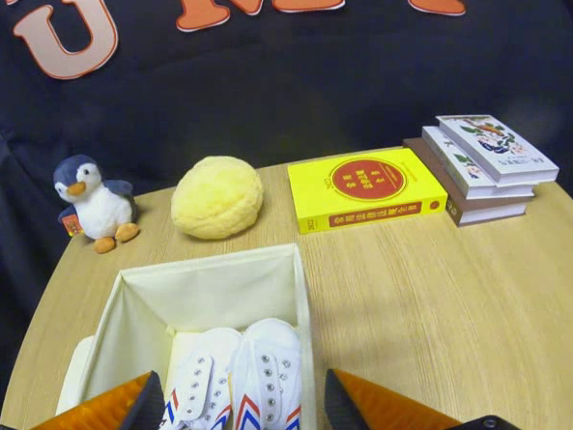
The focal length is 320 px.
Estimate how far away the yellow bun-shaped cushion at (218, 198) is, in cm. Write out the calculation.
Real size ≈ 15.9 cm
Edges: (171, 198), (264, 198)
Apparent size = 264 − 171 = 93 px
Distance from the camera = focal length × real size ÷ apparent size = 320 × 15.9 ÷ 93 = 54.7 cm
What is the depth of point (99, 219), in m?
0.616
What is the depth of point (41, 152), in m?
0.821
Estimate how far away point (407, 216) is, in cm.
48.8
